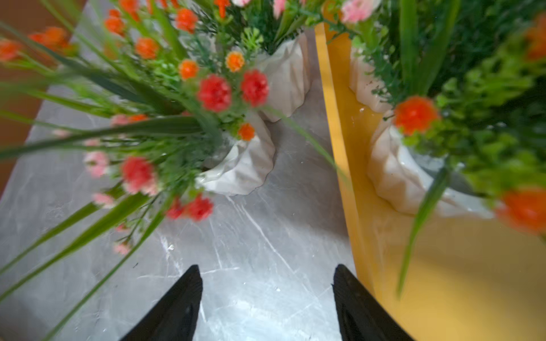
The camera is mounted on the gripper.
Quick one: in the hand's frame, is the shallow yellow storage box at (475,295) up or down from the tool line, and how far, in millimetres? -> 63 millimetres down.
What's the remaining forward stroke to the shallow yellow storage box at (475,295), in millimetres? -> Approximately 31 millimetres.
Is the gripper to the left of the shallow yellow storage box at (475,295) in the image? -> Yes.
